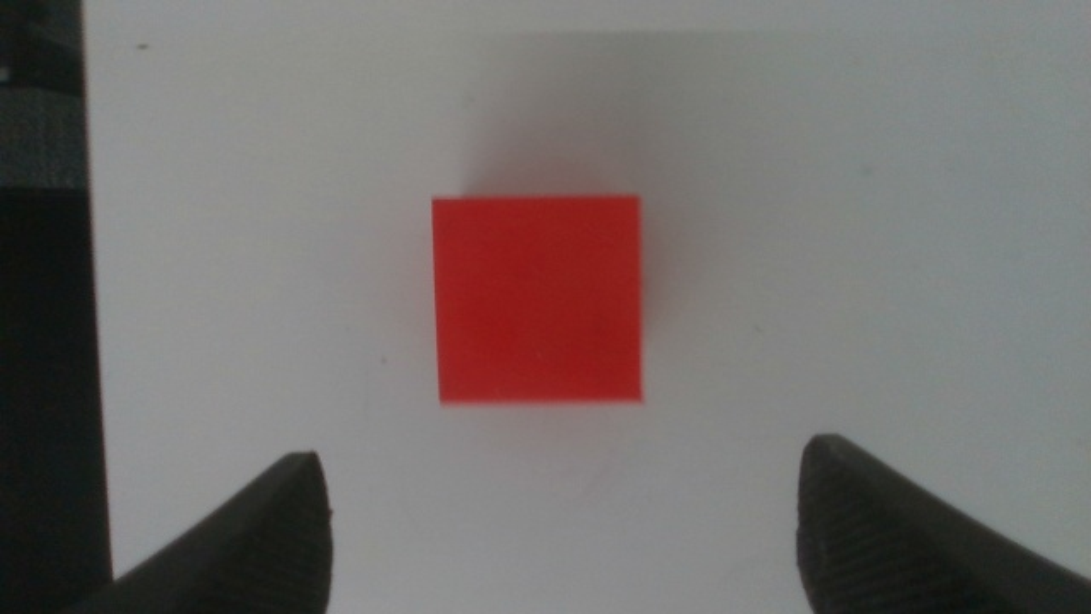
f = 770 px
A grasp on the red cube at (x=539, y=299) requires a jaw opening of about 4.8 cm.
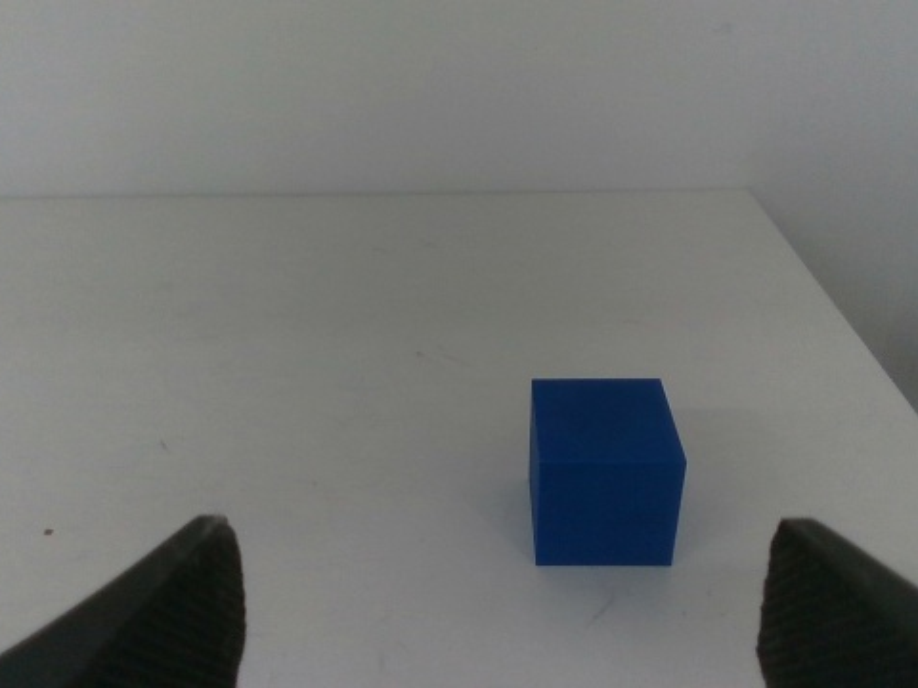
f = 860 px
A grasp on the blue cube at (x=609, y=471) requires a jaw opening of about 5.2 cm.
